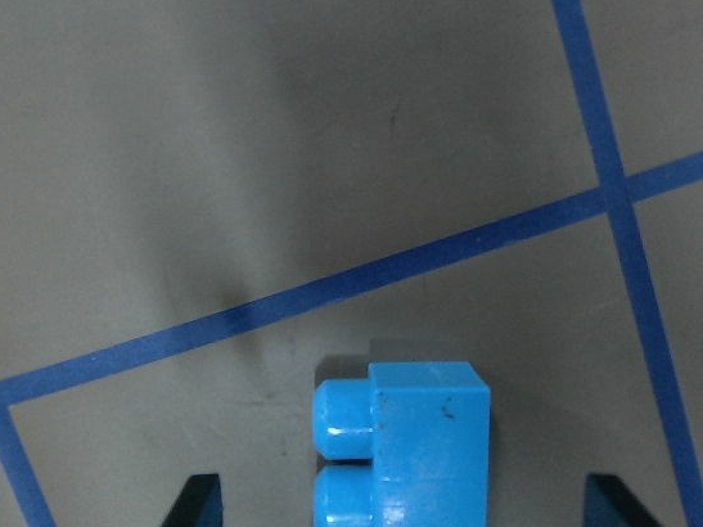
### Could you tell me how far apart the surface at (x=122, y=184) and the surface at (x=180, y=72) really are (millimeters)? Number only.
43

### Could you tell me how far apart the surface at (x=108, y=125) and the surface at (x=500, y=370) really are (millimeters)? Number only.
163

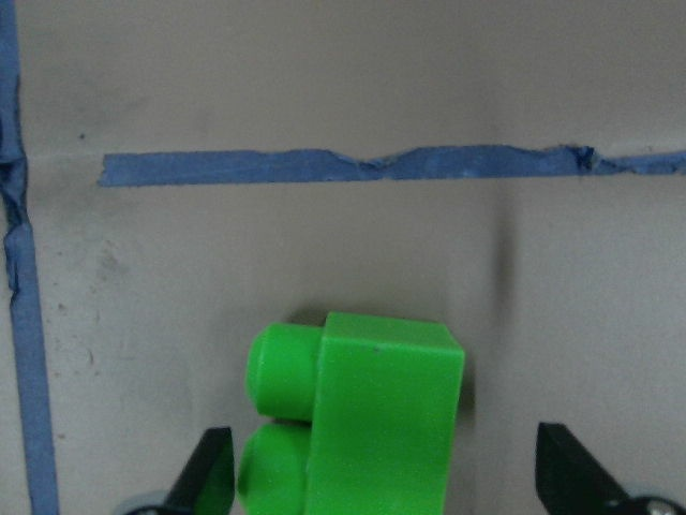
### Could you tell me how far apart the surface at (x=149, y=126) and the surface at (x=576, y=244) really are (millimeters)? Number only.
138

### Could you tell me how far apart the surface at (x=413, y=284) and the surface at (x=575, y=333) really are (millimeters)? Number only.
54

